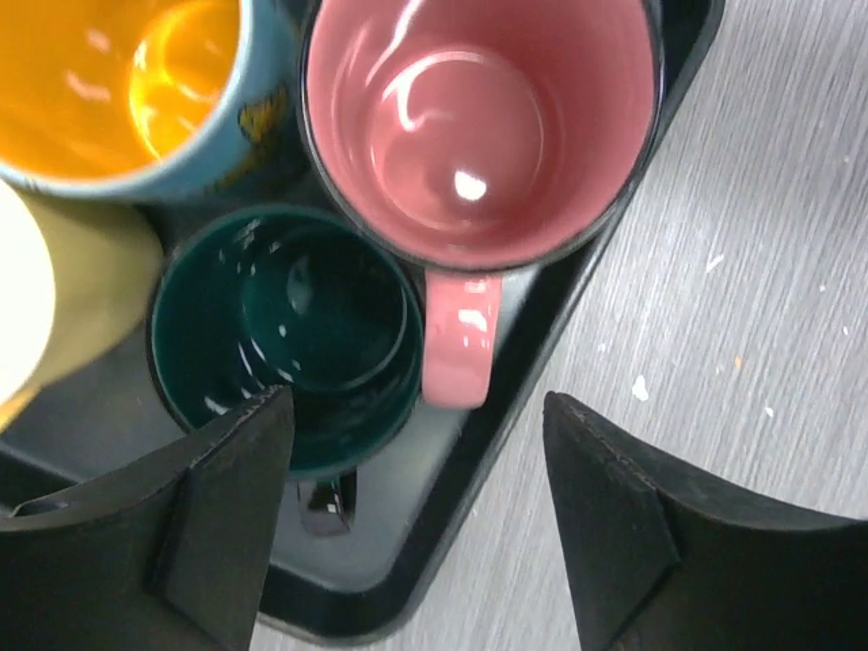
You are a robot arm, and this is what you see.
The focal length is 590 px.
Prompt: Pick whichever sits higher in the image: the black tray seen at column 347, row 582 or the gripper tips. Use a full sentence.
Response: The gripper tips are higher in the image.

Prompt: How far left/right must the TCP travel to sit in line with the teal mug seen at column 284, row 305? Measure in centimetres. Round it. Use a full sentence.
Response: Laterally, the teal mug seen at column 284, row 305 lies away from the gripper tips by 6 cm to the left.

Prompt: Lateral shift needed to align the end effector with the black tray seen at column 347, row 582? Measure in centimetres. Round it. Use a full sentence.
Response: The side offset from the fingertips to the black tray seen at column 347, row 582 works out to 4 cm to the left.

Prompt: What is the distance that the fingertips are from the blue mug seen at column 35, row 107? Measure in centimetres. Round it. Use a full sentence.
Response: The Euclidean distance from the gripper fingertips to the blue mug seen at column 35, row 107 is 14 cm.

